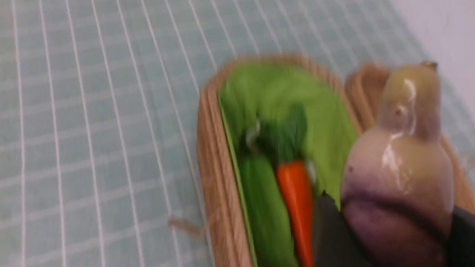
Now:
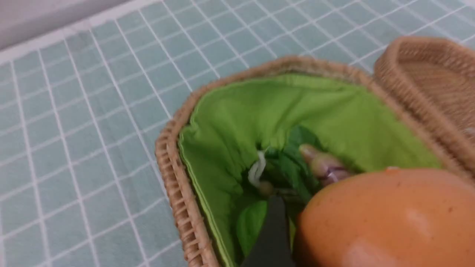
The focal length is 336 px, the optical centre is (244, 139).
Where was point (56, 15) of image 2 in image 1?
out of view
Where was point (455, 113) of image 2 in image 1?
hidden
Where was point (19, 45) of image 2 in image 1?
out of view
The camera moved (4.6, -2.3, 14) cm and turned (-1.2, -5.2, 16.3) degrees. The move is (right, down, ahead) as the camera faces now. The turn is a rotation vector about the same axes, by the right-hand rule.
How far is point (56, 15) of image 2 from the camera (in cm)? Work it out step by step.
Same point in image 1: out of view, so can't triangulate
Depth ≈ 54.0 cm
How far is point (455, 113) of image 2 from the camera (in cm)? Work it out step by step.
Same point in image 1: hidden, so can't triangulate
Depth ≈ 33.3 cm
